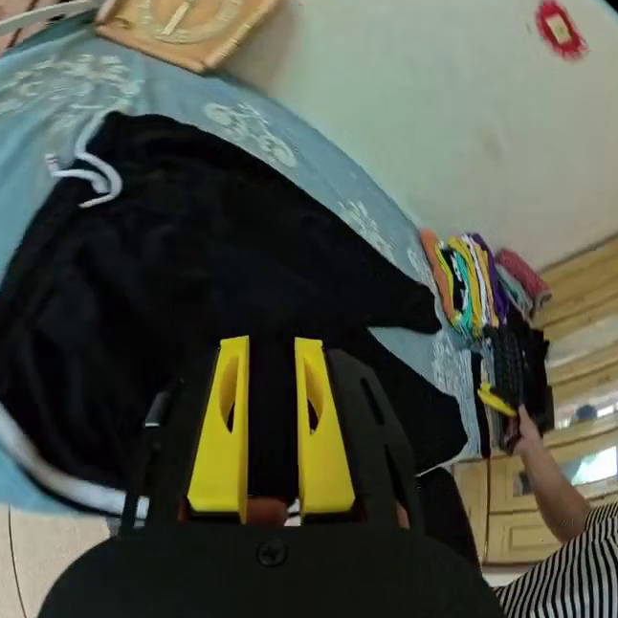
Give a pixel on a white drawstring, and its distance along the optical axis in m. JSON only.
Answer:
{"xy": [84, 175], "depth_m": 0.235}

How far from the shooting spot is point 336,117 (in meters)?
0.916

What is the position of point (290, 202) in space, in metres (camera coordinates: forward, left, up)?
(0.543, 0.034, 0.222)

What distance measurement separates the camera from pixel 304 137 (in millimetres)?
821

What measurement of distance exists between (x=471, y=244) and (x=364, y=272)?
2.665 ft

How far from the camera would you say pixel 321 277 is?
518 mm

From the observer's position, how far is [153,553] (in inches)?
1.35

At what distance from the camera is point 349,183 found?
90.2 cm

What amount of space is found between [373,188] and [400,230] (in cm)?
20.4

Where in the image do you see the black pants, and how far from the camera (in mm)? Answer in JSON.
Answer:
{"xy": [190, 247], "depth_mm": 320}

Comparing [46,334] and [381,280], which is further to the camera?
[381,280]

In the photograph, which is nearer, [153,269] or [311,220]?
[153,269]

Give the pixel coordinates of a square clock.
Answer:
(190, 3)

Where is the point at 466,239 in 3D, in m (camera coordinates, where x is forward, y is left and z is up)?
(1.159, -0.742, 0.342)

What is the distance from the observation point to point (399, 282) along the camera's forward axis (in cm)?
80.5

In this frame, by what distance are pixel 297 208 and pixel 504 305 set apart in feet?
3.294

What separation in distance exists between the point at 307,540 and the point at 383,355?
0.545 meters

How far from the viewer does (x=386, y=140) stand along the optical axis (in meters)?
0.995

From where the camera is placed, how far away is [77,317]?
0.186 meters

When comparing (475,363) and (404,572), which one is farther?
(475,363)
